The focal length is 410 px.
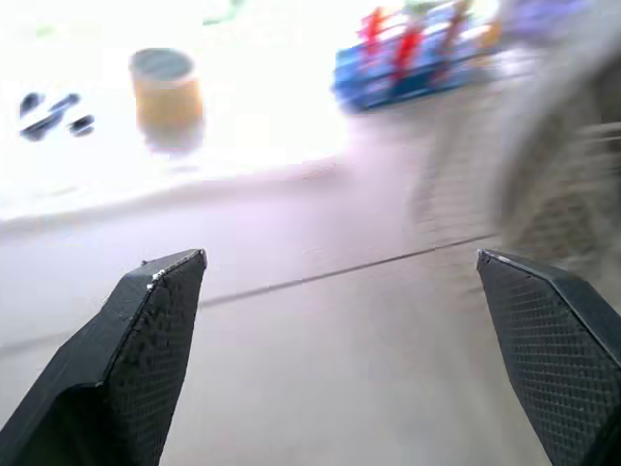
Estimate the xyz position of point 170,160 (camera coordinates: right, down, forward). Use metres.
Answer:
(-0.136, -0.071, 0.396)

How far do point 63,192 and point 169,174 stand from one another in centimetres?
9.2

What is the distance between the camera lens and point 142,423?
2.56 inches

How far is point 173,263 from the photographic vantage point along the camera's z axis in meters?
0.084

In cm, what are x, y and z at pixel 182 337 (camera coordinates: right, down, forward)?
(-2.6, 2.1, 8.2)

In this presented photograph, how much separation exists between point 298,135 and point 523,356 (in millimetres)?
382

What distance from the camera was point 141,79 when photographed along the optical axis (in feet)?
1.344

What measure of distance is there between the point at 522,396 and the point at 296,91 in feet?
1.484

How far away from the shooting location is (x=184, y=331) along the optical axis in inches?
3.28

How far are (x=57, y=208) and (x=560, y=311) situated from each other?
0.380 metres

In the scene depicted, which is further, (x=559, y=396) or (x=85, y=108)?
(x=85, y=108)

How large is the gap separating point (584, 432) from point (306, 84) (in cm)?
48.2

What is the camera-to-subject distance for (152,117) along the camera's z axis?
42.6 cm

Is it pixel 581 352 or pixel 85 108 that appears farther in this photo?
pixel 85 108

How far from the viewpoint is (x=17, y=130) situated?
39.7 cm

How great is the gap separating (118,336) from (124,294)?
10 mm

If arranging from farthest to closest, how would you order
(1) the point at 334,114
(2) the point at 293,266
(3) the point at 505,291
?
(1) the point at 334,114 > (2) the point at 293,266 > (3) the point at 505,291

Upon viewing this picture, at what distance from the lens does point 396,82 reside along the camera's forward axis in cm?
47.6

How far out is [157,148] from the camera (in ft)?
1.322

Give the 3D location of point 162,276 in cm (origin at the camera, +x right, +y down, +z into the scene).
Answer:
(-2.7, 0.8, 7.5)

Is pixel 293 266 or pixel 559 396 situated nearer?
pixel 559 396

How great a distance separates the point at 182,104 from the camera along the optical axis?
411 millimetres

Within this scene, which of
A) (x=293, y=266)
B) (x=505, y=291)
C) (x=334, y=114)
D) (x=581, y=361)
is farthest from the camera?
(x=334, y=114)
